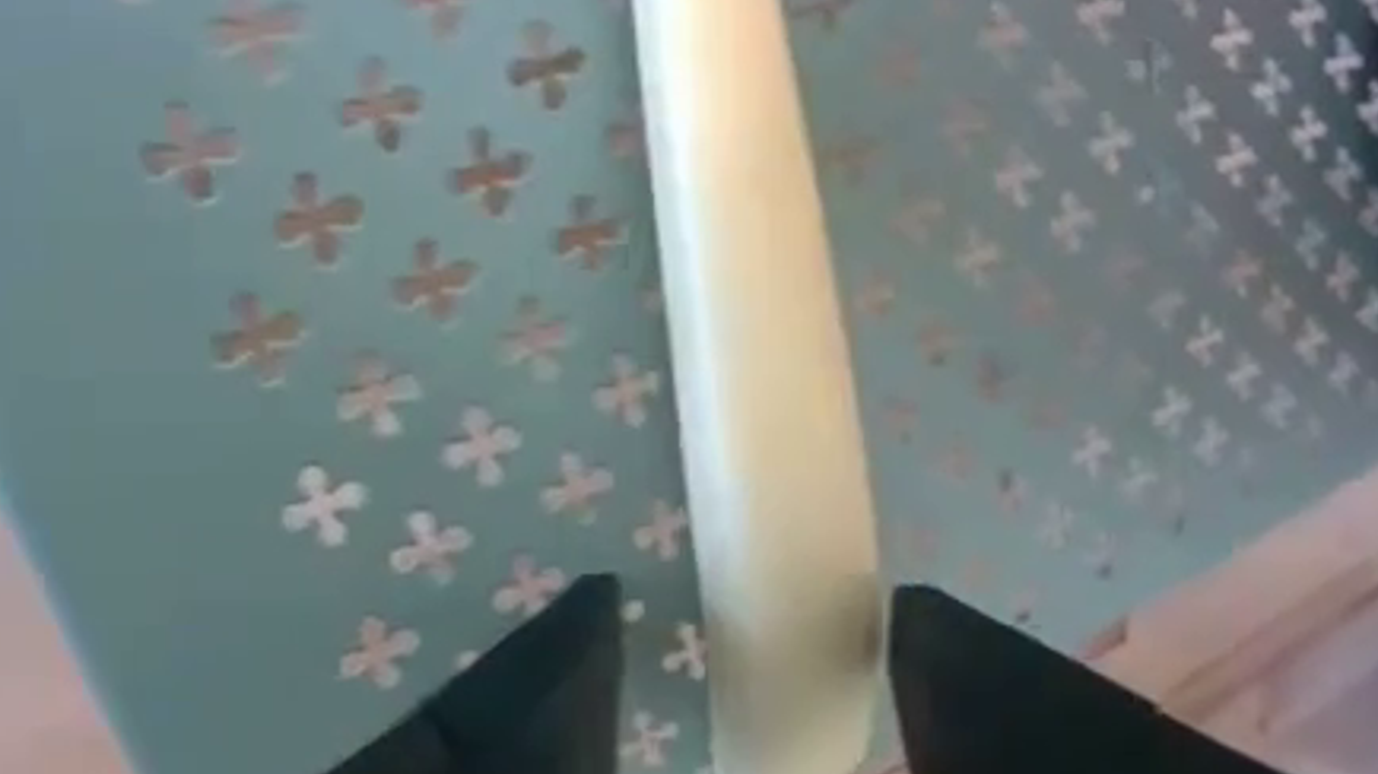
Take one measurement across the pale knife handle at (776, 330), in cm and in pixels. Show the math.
Real span ≈ 1.8 cm
Edges: (670, 342), (843, 323)
Span in the image = √((843 − 670)² + (342 − 323)²) = 174 px
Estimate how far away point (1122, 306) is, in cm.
13.1
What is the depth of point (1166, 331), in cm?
13.6
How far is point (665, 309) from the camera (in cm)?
9.8
